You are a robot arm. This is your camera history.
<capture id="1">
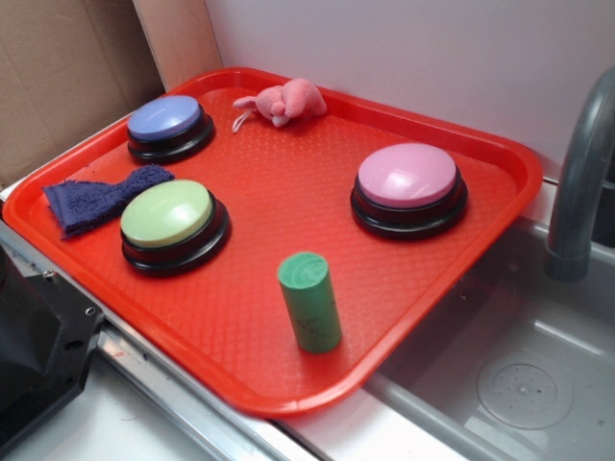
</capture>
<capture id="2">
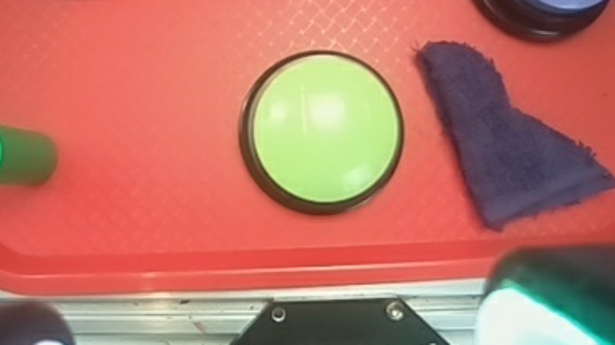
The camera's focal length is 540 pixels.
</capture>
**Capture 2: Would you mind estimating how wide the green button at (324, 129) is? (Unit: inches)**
3.1 inches

